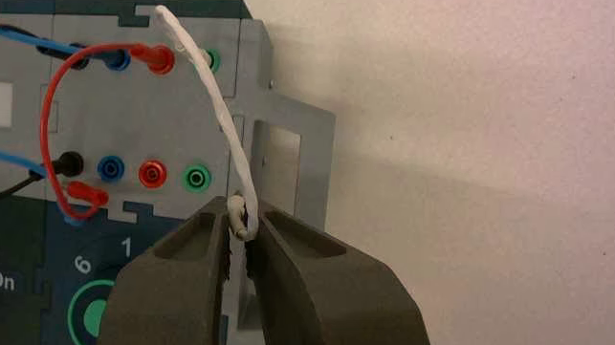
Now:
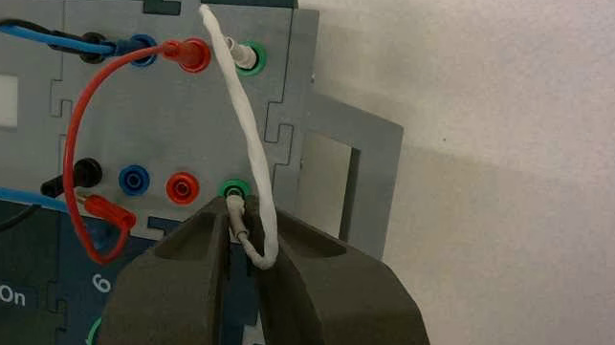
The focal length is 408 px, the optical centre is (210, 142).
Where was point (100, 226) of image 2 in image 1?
[81, 210]
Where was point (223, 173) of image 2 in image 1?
[187, 159]
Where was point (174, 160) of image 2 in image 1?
[145, 150]
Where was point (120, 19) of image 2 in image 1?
[99, 31]
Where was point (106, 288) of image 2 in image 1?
[87, 269]
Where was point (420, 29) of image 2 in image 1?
[364, 41]
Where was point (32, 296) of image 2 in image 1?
[20, 281]
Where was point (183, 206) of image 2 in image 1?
[153, 190]
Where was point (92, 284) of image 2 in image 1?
[74, 266]
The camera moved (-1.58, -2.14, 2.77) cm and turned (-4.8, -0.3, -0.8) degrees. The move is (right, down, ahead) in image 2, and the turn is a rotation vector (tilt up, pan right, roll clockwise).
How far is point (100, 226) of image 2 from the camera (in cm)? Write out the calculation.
In image 1: (81, 210)
Lens distortion: small
Without the rotation = (81, 210) rotated by (4.8, 0.3, 0.8) degrees = (84, 173)
Disparity in y = 173 - 226 = -53 px
Pixels from centre = 173 - 142 = 31 px
Depth = (focal length * move down - pixels from centre * move ahead) / disparity = (408 * (-2.14) - 31 * 2.77) / (-53) = (-873.12 - 85.87) / (-53) = -958.99 / (-53) = 18.1 cm
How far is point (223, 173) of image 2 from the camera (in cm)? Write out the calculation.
In image 1: (187, 159)
Lens distortion: small
Without the rotation = (187, 159) rotated by (4.8, 0.3, 0.8) degrees = (189, 124)
Disparity in y = 124 - 173 = -49 px
Pixels from centre = 124 - 142 = -18 px
Depth = (focal length * move down - pixels from centre * move ahead) / disparity = (408 * (-2.14) - (-18) * 2.77) / (-49) = (-873.12 - (-49.86)) / (-49) = -823.26 / (-49) = 16.8 cm
